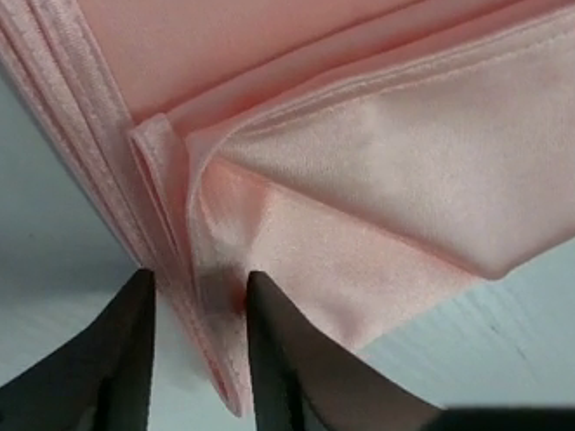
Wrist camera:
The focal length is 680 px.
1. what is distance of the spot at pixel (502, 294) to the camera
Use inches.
8.4 inches.
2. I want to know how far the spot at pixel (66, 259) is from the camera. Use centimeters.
14.1 centimeters.
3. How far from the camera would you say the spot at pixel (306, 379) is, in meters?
0.089 meters.
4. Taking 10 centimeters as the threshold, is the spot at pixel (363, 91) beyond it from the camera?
Yes.
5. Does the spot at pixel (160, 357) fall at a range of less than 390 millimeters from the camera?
Yes.
